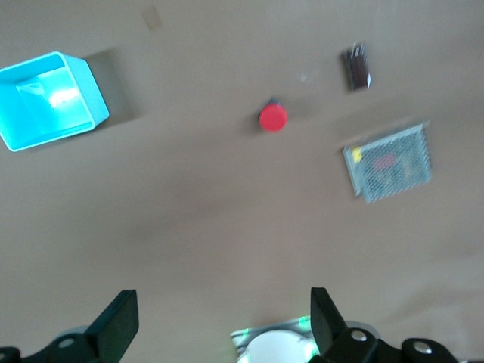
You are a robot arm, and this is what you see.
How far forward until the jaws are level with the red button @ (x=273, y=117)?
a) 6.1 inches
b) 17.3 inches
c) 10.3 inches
c
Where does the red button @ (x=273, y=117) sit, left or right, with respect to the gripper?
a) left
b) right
b
